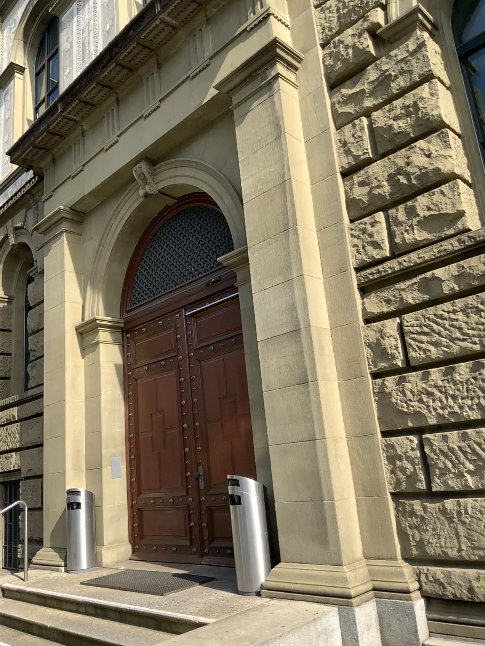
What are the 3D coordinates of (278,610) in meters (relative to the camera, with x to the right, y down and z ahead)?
(0.28, 2.24, 4.09)

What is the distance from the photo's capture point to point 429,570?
4168mm

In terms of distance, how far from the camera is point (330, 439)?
466cm

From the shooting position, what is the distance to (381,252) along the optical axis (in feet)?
16.3

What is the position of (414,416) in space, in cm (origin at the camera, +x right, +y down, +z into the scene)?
(142, 83, 443)

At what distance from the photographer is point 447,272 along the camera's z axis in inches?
175

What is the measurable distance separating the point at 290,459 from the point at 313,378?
0.78 meters

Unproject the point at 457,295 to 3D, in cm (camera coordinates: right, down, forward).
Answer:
(174, -17, 435)

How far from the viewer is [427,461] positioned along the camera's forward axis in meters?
4.32

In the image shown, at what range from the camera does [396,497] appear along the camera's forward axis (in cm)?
449

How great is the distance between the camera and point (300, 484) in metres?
4.82

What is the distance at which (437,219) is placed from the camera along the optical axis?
4613 millimetres

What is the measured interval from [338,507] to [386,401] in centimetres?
97

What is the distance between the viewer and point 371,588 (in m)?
4.34
